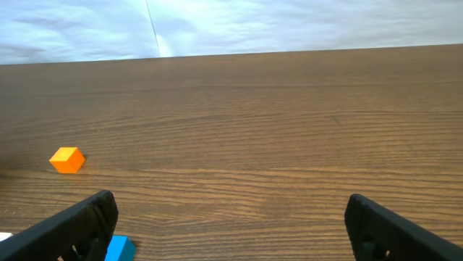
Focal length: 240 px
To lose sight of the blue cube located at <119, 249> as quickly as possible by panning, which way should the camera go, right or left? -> right
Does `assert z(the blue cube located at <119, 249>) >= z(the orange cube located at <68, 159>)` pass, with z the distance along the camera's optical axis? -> no
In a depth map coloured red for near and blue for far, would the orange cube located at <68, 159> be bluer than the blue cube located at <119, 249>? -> yes
